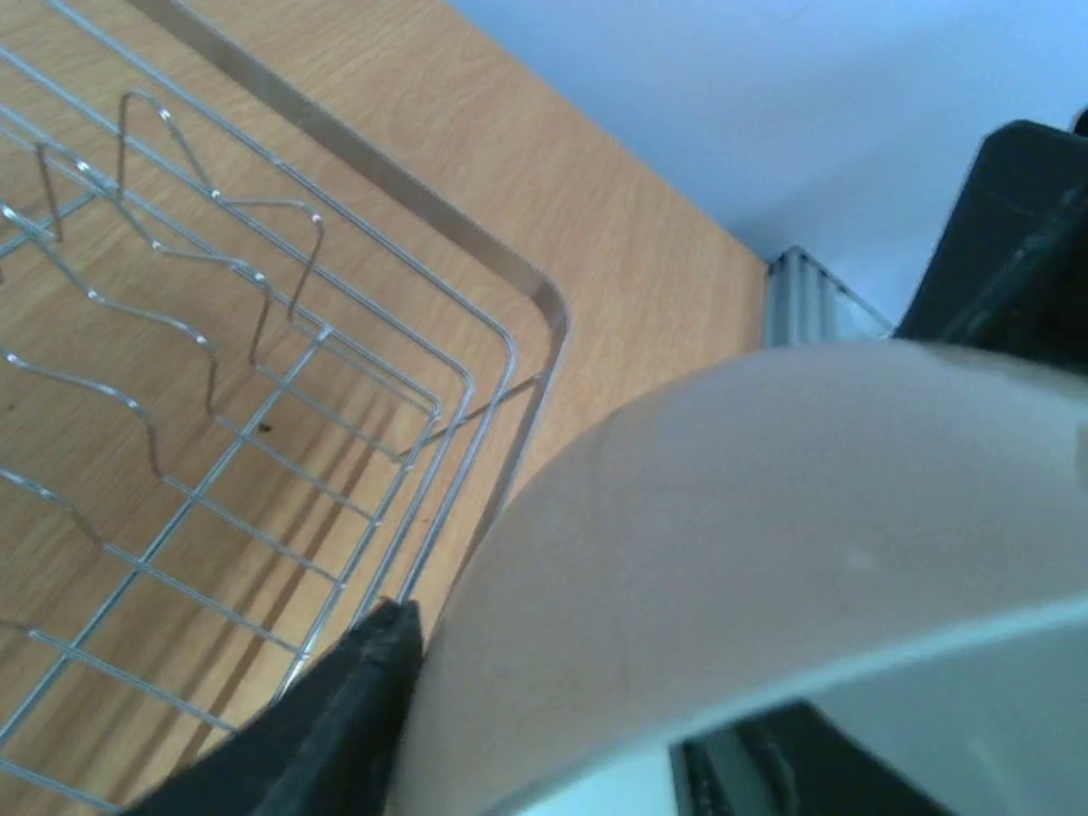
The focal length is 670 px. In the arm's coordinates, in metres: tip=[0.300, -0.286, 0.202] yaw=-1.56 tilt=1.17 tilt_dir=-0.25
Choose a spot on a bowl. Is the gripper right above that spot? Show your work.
Bowl: pixel (799, 546)
Where the gripper would land: (254, 783)
Error right in the image: about -0.002 m
Error up in the image: about -0.005 m (as if seen from straight overhead; perspective puts the point's pixel above the landing spot)
Image right, in the arm's axes = (cos(yaw), sin(yaw)) = (cos(-1.56), sin(-1.56)) = (0.011, -1.000)
Image up, in the arm's axes = (-sin(yaw), cos(yaw)) = (1.000, 0.011)
Move = error right * image right + error up * image up = -0.002 * (0.011, -1.000) + (-0.005) * (1.000, 0.011) = (-0.005, 0.002) m
Target = tip + move = (0.300, -0.286) + (-0.005, 0.002) = (0.295, -0.284) m
Distance to move = sqrt((-0.005)^2 + 0.002^2) = 0.005 m
Lined up (within 0.02 m)? 0.005 < 0.02, so yes
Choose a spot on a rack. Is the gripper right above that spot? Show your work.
Rack: pixel (254, 340)
Where the gripper would land: (254, 783)
Error right in the image: about -0.048 m
Error up in the image: about 0.176 m
Image right, in the arm's axes = (cos(yaw), sin(yaw)) = (cos(-1.56), sin(-1.56)) = (0.011, -1.000)
Image up, in the arm's axes = (-sin(yaw), cos(yaw)) = (1.000, 0.011)
Move = error right * image right + error up * image up = -0.048 * (0.011, -1.000) + 0.176 * (1.000, 0.011) = (0.175, 0.050) m
Target = tip + move = (0.300, -0.286) + (0.175, 0.050) = (0.475, -0.236) m
Distance to move = sqrt(0.175^2 + 0.050^2) = 0.182 m
Lined up (within 0.02 m)? 0.182 >= 0.02, so no
